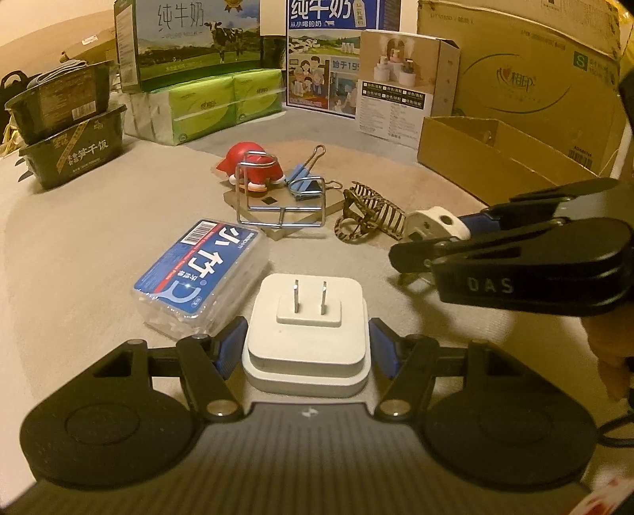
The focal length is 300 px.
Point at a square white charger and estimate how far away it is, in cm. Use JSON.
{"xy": [309, 347], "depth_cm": 12.1}
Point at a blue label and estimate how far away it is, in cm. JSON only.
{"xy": [188, 272], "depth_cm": 15.7}
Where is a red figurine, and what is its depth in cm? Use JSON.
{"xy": [258, 176], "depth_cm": 26.4}
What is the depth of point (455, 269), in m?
0.107
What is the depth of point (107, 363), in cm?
7.1
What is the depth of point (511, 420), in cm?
4.6
